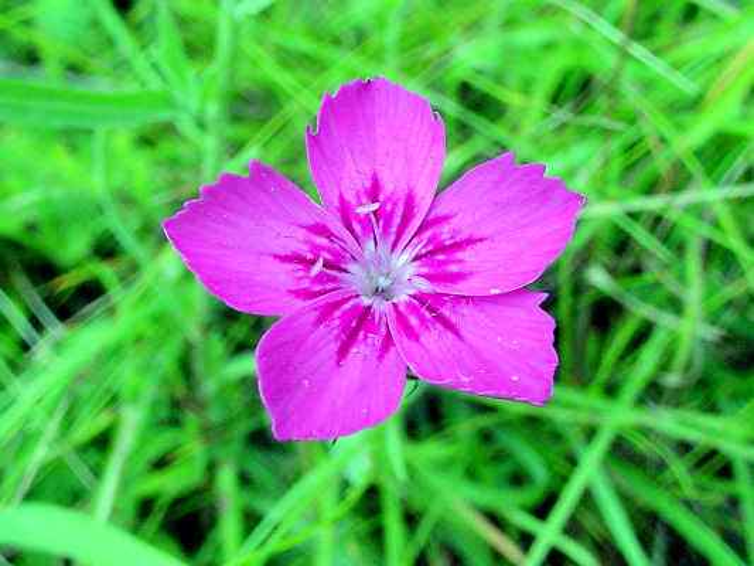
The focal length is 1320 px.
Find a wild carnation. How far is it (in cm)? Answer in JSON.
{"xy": [382, 265], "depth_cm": 9.8}
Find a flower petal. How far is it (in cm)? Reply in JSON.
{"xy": [261, 242], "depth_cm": 9.1}
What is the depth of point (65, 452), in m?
0.118
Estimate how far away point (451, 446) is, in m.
0.121
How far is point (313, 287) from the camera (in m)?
0.093
